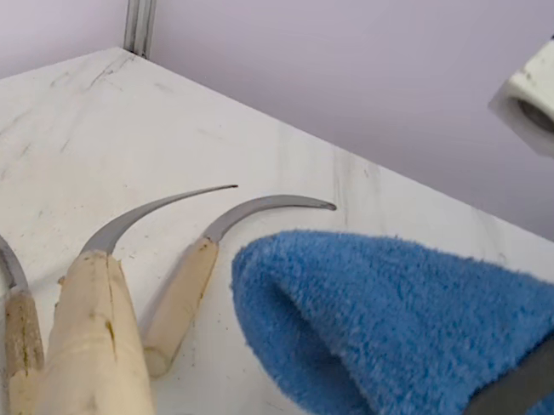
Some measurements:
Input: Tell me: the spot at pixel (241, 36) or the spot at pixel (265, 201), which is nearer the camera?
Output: spot at pixel (265, 201)
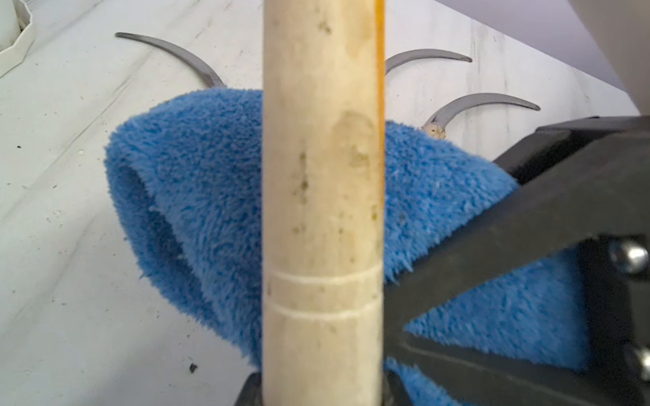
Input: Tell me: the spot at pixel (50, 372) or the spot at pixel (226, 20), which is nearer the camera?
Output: spot at pixel (50, 372)
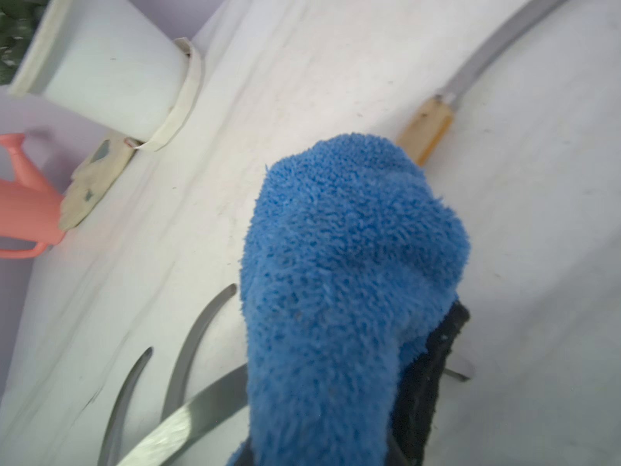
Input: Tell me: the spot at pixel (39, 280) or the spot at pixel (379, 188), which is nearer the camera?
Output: spot at pixel (379, 188)
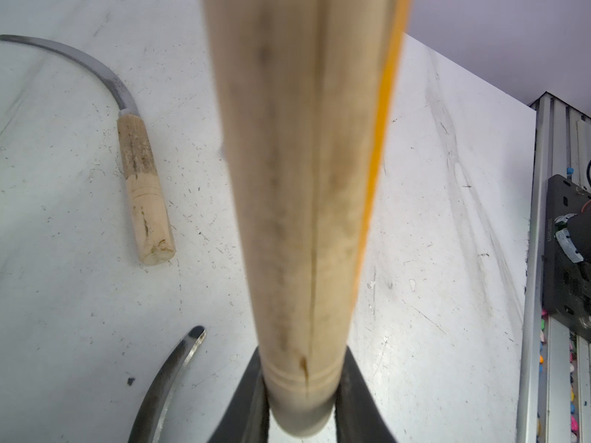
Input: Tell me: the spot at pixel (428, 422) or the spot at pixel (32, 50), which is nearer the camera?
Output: spot at pixel (428, 422)
